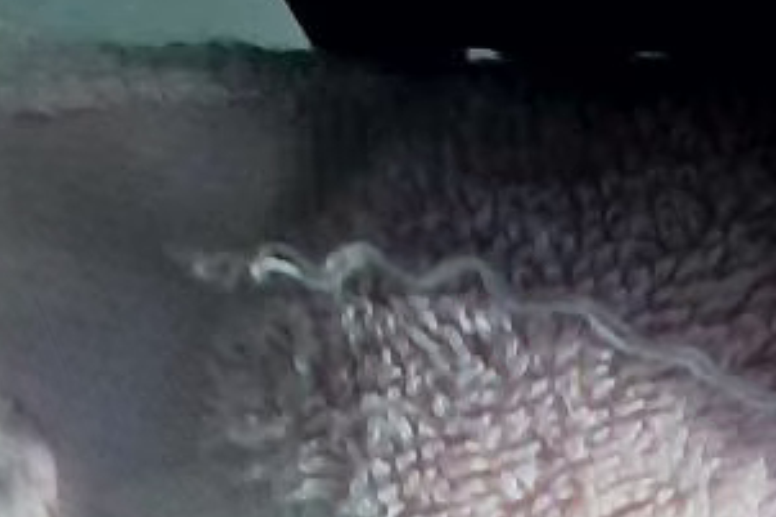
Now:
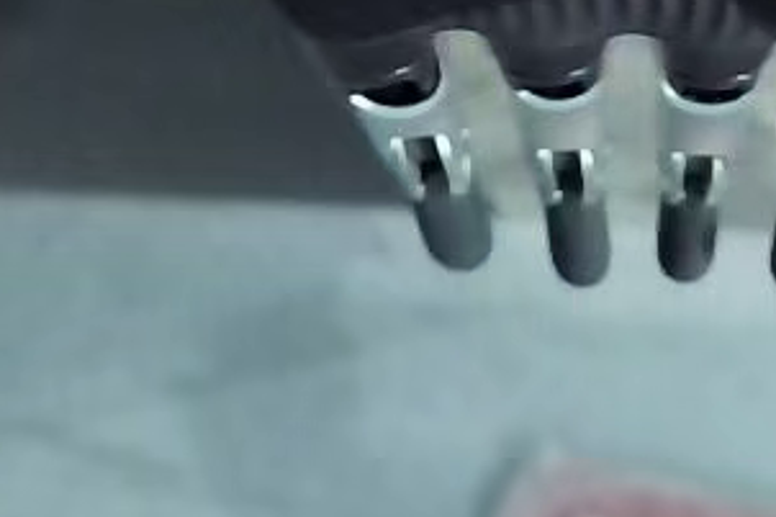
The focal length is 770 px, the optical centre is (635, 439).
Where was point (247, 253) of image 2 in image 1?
out of view
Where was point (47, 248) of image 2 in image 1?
out of view
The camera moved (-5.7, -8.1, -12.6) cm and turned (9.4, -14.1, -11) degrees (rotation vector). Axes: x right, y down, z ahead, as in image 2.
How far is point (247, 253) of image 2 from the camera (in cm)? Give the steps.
In image 1: out of view, so can't triangulate
Estimated depth ≈ 36.6 cm
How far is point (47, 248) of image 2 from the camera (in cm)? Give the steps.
In image 1: out of view, so can't triangulate
Estimated depth ≈ 38.5 cm
